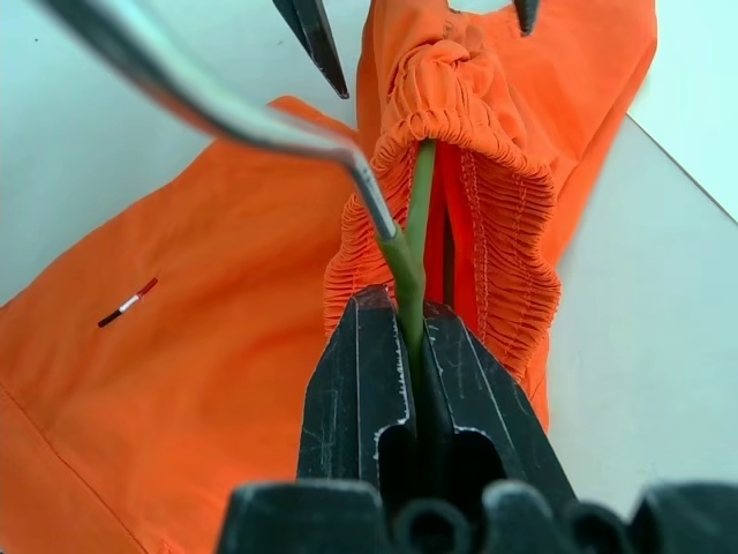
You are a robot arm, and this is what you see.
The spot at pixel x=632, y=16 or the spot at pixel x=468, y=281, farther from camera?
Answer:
spot at pixel x=632, y=16
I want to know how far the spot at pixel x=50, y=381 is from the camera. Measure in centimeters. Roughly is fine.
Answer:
23
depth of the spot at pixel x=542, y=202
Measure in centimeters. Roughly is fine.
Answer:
12
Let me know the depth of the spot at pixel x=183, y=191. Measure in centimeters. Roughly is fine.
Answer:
26
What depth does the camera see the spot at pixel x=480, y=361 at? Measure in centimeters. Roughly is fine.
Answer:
7
